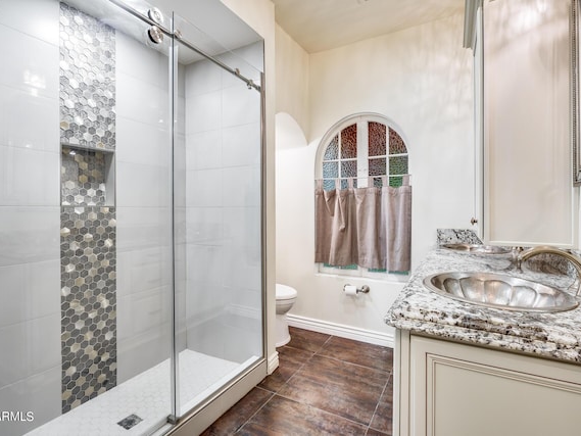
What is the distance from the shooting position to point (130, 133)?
80.4 inches

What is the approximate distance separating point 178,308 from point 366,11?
2.64 m

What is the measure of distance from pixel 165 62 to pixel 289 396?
2.26 meters

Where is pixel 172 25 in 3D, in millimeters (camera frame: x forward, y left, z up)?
(1687, 677, 1102)

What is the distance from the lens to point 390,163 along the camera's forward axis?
2.69m

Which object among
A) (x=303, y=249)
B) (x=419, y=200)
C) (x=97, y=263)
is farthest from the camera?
(x=303, y=249)

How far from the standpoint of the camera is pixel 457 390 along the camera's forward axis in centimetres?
80

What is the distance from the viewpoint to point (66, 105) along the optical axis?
1750mm

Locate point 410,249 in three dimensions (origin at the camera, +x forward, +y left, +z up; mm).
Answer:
(2576, -1045, -275)

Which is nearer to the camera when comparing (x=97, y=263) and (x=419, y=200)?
(x=97, y=263)

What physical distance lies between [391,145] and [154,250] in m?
2.17

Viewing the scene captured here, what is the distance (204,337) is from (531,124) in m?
2.25

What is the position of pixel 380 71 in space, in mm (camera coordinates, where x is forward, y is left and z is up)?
(2682, -812, 1321)

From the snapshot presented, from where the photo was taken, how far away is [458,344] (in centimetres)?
80

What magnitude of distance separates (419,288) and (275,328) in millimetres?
1589

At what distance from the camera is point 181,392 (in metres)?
1.73

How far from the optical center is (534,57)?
1118 mm

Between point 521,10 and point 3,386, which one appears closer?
point 521,10

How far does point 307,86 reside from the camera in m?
3.01

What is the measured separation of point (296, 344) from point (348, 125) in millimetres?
2110

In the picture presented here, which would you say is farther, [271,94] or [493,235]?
[271,94]

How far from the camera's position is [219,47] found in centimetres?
196

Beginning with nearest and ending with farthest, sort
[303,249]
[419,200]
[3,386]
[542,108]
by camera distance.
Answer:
[542,108] < [3,386] < [419,200] < [303,249]
